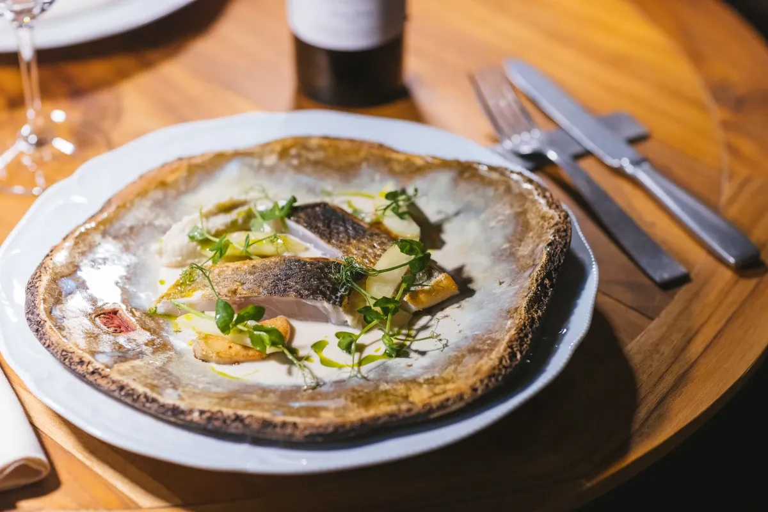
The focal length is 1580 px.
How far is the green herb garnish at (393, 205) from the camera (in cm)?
75.4
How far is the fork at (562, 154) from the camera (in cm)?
82.4
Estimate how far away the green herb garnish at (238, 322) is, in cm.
68.7
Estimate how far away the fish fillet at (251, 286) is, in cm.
70.8
